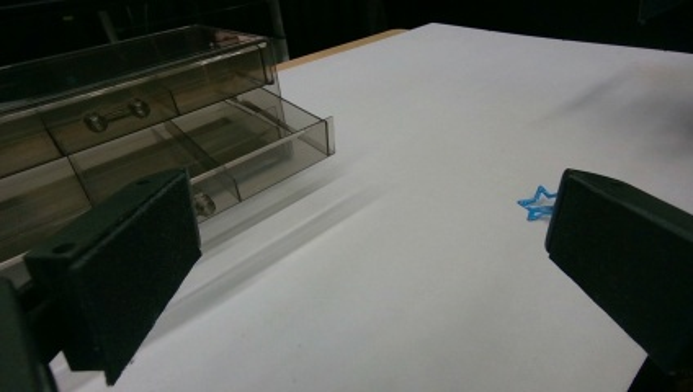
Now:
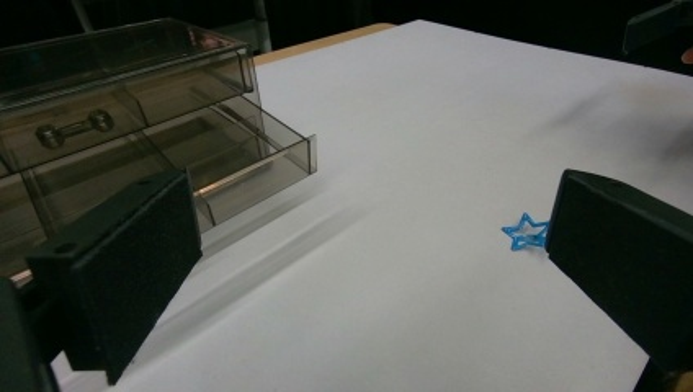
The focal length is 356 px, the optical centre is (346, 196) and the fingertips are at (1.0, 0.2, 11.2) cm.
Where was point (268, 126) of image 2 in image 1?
[288, 113]
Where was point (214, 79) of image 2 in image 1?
[237, 73]
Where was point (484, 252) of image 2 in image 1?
[500, 223]
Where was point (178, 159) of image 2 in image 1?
[206, 146]
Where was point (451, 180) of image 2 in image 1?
[466, 161]
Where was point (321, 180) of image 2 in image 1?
[340, 165]
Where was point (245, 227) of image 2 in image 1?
[269, 208]
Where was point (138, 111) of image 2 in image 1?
[170, 101]
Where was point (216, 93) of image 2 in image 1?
[239, 86]
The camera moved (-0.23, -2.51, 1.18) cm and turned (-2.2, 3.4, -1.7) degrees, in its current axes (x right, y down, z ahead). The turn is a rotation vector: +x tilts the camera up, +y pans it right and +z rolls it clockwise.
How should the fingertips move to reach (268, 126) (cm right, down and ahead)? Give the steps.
Match in image 1: (288, 113)
Lens distortion: small
Corrected for the turn = (288, 113) rotated by (2.2, -3.4, 1.7) degrees = (268, 95)
Parallax in y = 95 − 126 = -31 px
Pixels from centre = 95 − 196 = -101 px
Depth = (focal length × move down − pixels from centre × move ahead) / parallax = (356 × (-2.51) − (-101) × 1.18) / (-31) = (-893.56 − (-119.18)) / (-31) = -774.38 / (-31) = 25.0 cm
Right of the camera = (x − centre x) × depth / focal length = (268 − 346) × 25.0 / 356 = -5.5 cm
Down from the camera = (y − centre y) × depth / focal length = (126 − 196) × 25.0 / 356 = -4.9 cm
From the fingertips = (right, down, depth) − fingertips = (-5.5, -4.9, 25.0) − (1.0, 0.2, 11.2) = (-6.5, -5.1, 13.8) cm
If I closed now, would that point be between the fingertips? no
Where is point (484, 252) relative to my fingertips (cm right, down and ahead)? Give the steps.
Match in image 1: (500, 223)
Lens distortion: small
Corrected for the turn = (500, 223) rotated by (2.2, -3.4, 1.7) degrees = (475, 213)
Parallax in y = 213 − 252 = -39 px
Pixels from centre = 213 − 196 = 17 px
Depth = (focal length × move down − pixels from centre × move ahead) / parallax = (356 × (-2.51) − 17 × 1.18) / (-39) = (-893.56 − 20.06) / (-39) = -913.62 / (-39) = 23.4 cm
Right of the camera = (x − centre x) × depth / focal length = (484 − 346) × 23.4 / 356 = 9.1 cm
Down from the camera = (y − centre y) × depth / focal length = (252 − 196) × 23.4 / 356 = 3.7 cm
From the fingertips = (right, down, depth) − fingertips = (9.1, 3.7, 23.4) − (1.0, 0.2, 11.2) = (8.1, 3.5, 12.2) cm
If I closed now, would that point be between the fingertips? no
